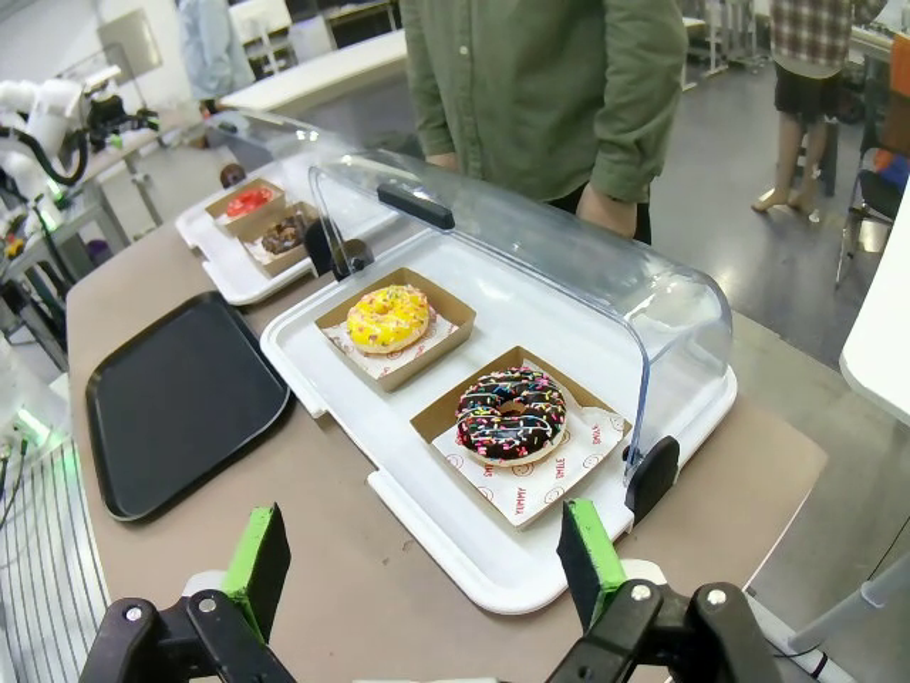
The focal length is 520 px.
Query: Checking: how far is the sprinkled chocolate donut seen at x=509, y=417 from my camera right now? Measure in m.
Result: 0.409
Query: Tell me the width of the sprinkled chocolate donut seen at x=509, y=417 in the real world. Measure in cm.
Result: 9.0
